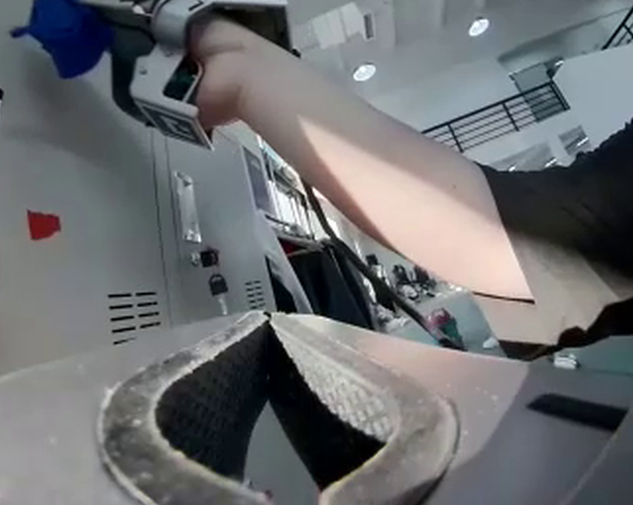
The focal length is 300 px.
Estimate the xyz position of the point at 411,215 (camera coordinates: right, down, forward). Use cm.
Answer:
(7.2, -2.6, 22.5)

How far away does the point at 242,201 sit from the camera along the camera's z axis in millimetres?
614

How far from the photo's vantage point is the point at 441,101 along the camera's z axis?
5.47 meters

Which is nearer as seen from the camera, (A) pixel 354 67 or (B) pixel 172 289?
(B) pixel 172 289

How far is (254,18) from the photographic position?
17.7 cm

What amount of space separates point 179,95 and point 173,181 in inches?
9.35

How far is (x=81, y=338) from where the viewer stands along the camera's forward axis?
0.21 m

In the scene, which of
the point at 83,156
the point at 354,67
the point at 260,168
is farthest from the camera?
the point at 354,67

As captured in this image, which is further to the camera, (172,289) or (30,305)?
(172,289)

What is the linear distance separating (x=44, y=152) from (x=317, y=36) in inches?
192.90

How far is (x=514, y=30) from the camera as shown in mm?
4531

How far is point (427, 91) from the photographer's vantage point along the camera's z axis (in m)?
5.49

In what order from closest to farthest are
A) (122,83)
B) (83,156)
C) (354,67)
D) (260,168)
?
(122,83)
(83,156)
(260,168)
(354,67)

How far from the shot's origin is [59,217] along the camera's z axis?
0.20 meters

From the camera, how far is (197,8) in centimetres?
14.8

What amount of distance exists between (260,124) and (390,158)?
0.10 meters

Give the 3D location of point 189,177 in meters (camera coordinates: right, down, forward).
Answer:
(-0.198, -0.112, 0.426)

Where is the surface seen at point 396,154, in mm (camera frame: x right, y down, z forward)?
(59, -68, 205)

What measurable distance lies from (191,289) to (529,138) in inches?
282.74

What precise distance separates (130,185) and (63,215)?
10.4cm

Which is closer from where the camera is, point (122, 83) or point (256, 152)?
point (122, 83)

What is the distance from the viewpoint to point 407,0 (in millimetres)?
3686

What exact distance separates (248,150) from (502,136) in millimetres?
5925
